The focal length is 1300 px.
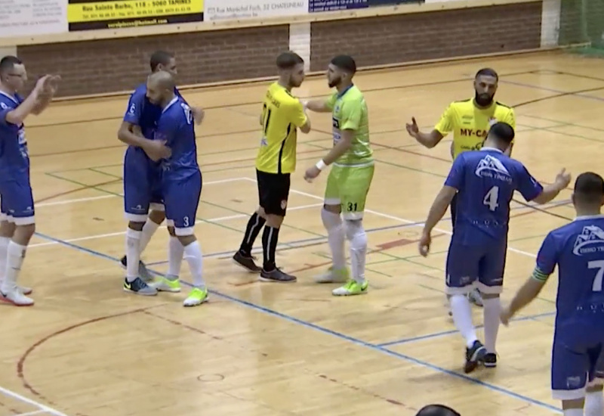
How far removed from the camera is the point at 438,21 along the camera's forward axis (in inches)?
942

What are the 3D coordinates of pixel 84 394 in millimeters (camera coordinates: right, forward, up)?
(-1477, 8781, -1262)

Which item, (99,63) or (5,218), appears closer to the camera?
(5,218)

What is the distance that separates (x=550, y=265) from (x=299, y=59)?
440 cm

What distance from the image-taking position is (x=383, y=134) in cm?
1791

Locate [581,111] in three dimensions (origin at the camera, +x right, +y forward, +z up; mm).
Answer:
(4222, 19547, 1453)

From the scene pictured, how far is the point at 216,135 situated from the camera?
1775cm

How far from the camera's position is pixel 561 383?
723cm

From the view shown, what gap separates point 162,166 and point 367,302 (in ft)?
6.71

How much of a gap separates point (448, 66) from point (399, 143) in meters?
6.60

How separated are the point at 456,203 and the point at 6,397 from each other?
11.7 feet

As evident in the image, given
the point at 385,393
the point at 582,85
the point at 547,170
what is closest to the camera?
the point at 385,393

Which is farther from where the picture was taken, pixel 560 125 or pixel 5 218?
pixel 560 125

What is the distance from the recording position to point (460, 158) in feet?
29.2

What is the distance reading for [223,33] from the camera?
846 inches

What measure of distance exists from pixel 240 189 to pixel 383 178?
178 centimetres

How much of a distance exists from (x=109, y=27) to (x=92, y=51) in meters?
0.47

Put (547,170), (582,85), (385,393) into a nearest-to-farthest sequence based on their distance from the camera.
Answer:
(385,393) → (547,170) → (582,85)

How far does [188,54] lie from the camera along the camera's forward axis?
69.5ft

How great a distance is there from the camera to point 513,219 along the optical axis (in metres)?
13.5

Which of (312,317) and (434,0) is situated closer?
(312,317)

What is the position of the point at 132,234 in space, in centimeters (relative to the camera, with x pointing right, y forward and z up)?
(-142, 1082, -22)

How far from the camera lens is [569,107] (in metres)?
19.8
